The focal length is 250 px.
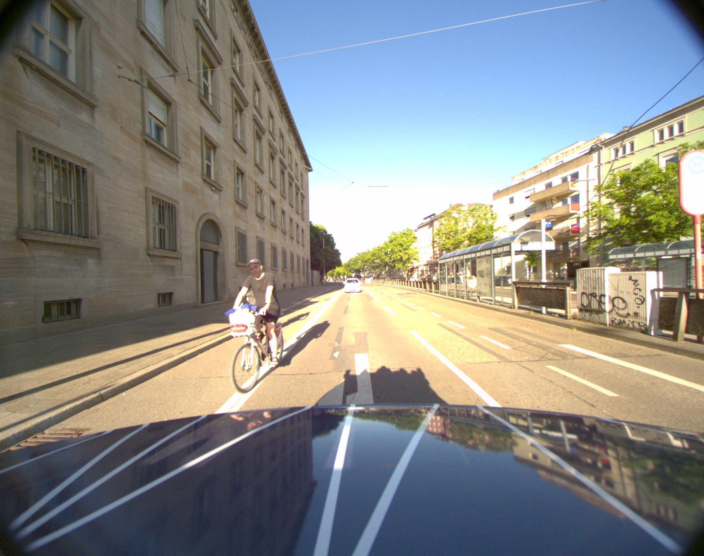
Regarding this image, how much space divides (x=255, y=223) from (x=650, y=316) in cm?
1974

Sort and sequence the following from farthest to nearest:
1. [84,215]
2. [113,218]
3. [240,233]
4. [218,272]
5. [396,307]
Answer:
[240,233] > [218,272] > [396,307] > [113,218] > [84,215]

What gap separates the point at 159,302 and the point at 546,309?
45.5 ft

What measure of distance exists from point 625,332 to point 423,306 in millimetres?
8012

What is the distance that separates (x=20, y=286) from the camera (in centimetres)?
550

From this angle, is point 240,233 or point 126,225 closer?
point 126,225

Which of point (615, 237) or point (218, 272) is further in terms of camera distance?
point (615, 237)

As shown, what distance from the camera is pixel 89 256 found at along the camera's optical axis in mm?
6983

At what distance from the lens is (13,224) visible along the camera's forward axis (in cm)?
541

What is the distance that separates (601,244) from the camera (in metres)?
28.0

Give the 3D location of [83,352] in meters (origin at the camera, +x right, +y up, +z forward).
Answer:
(-5.92, -1.57, 5.43)

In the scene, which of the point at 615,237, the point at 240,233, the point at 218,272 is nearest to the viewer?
the point at 218,272

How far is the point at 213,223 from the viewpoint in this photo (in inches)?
522

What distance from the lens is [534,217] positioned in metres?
34.3

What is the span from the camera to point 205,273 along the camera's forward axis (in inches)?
504

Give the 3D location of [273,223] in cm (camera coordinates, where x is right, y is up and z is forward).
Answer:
(-728, 518, 2238)

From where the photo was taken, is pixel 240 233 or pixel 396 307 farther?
pixel 240 233

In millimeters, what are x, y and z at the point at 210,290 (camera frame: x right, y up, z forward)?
(-7597, -532, 13105)

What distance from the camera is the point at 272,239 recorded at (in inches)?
879

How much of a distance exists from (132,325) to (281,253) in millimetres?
17471

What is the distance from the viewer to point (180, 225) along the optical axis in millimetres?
10634

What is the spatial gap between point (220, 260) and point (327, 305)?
6.61 m

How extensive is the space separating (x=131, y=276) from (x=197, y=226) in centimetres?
422
